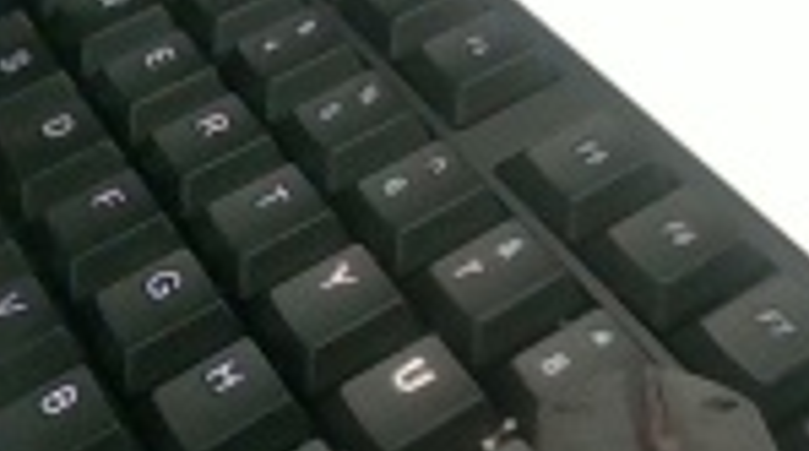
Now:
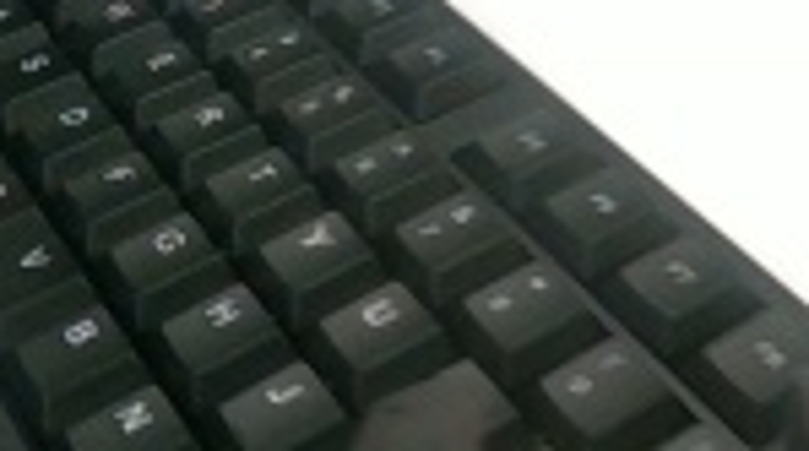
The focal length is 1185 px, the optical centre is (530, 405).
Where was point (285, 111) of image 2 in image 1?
[301, 117]
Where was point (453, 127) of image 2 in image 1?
[497, 135]
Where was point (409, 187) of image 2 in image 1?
[447, 213]
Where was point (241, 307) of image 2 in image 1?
[247, 368]
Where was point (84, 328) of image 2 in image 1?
[63, 395]
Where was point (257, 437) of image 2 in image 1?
out of view
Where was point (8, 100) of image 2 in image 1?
out of view
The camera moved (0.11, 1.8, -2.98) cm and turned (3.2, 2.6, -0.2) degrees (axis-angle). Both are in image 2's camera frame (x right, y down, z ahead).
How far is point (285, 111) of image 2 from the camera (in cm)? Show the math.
In image 1: (301, 117)
Lens distortion: small
Corrected for the turn = (301, 117) rotated by (-3.2, -2.6, 0.2) degrees = (249, 183)
Parallax in y = 183 - 111 = 72 px
Pixels from centre = 183 - 405 = -222 px
Depth = (focal length · move down - pixels from centre · move ahead) / parallax = (1185 · 1.8 - (-222) · (-2.98)) / 72 = (2133 - 661.56) / 72 = 1471.44 / 72 = 20.4 cm
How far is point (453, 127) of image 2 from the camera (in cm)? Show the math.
In image 1: (497, 135)
Lens distortion: small
Corrected for the turn = (497, 135) rotated by (-3.2, -2.6, 0.2) degrees = (445, 203)
Parallax in y = 203 - 127 = 76 px
Pixels from centre = 203 - 405 = -202 px
Depth = (focal length · move down - pixels from centre · move ahead) / parallax = (1185 · 1.8 - (-202) · (-2.98)) / 76 = (2133 - 601.96) / 76 = 1531.04 / 76 = 20.1 cm
